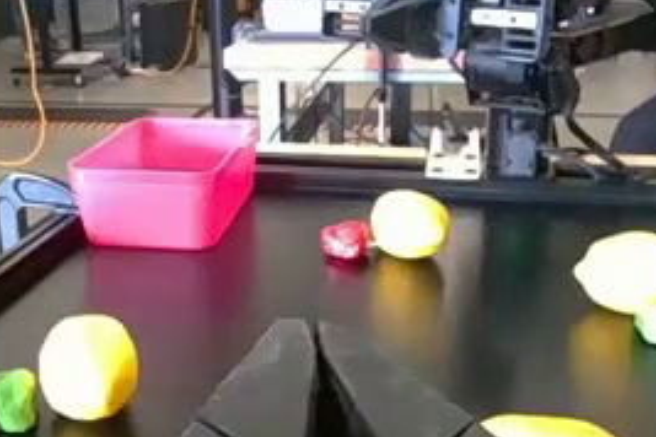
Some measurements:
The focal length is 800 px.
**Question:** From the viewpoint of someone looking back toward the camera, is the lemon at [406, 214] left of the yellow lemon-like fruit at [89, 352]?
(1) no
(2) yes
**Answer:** 2

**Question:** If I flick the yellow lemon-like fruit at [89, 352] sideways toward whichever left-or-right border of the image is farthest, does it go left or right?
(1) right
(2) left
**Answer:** 1

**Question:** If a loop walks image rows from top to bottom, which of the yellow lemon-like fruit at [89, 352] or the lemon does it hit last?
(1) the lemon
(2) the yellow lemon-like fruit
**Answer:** 2

